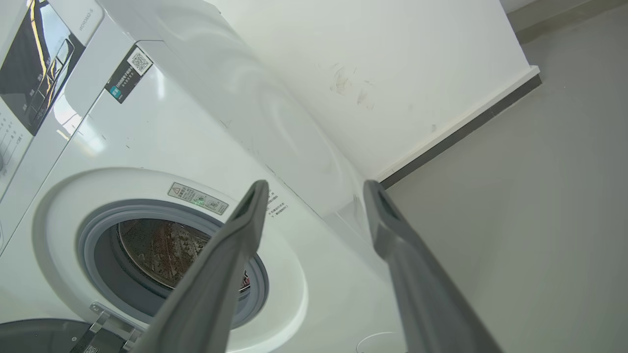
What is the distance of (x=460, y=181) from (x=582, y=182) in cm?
29.5

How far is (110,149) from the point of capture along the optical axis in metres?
0.30

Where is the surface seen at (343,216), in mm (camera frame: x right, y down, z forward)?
(54, 77, 436)

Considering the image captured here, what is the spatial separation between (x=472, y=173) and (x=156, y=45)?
2.826ft

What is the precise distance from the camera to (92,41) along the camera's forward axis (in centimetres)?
25.2

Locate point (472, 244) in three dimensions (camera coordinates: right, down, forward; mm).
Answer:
(409, 182, 613)

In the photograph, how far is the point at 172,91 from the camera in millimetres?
272

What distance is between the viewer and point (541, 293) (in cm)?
44.4

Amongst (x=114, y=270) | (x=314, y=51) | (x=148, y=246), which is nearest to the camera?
(x=114, y=270)

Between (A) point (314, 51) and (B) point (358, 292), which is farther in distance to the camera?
(A) point (314, 51)

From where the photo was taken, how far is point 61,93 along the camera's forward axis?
0.28 metres

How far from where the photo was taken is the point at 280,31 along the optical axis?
77.7 centimetres

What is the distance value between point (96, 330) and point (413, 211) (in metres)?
0.89

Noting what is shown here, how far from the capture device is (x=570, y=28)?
2.889ft

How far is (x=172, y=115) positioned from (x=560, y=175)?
32.26 inches

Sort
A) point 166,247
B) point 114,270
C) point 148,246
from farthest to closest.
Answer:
point 166,247 → point 148,246 → point 114,270

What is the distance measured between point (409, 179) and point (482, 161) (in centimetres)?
26.3

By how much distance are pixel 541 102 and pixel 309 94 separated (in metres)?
0.76

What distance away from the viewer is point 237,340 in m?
0.53

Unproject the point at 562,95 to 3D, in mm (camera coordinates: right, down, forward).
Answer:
(772, -241, 714)

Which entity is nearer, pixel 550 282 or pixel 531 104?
pixel 550 282

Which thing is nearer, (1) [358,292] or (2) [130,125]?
(2) [130,125]

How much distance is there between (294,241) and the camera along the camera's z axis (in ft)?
1.21
